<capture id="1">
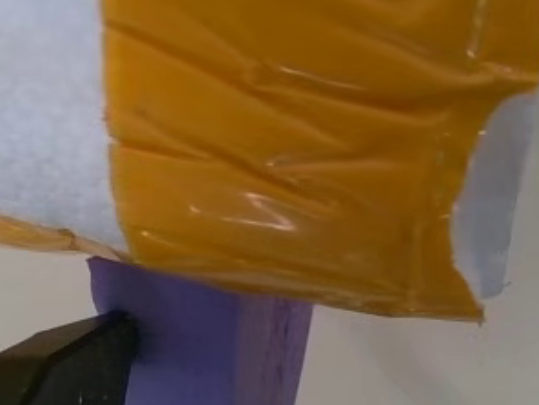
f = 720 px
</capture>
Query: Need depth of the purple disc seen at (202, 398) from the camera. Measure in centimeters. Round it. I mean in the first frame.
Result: 10 centimetres
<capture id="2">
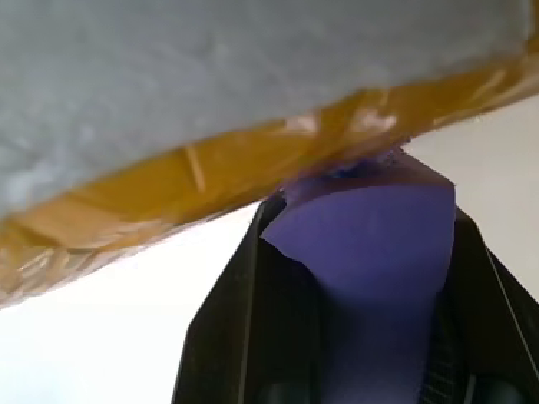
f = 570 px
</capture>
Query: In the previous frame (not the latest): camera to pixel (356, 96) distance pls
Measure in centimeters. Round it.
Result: 6 centimetres
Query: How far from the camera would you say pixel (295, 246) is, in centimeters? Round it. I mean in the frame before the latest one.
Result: 7 centimetres
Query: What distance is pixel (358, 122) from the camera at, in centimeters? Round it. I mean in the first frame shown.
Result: 6 centimetres
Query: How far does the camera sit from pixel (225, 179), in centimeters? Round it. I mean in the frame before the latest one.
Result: 6 centimetres
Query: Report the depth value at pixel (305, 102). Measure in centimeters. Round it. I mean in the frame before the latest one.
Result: 6 centimetres
